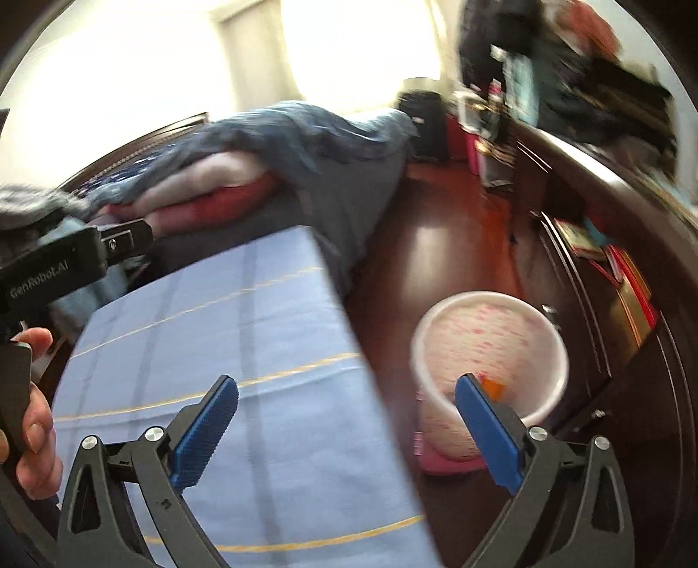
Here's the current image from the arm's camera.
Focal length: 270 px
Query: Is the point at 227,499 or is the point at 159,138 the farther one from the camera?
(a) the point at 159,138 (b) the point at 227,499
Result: (a)
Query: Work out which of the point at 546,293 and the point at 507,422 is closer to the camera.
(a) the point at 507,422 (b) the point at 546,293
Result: (a)
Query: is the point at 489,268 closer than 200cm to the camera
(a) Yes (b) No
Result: (a)
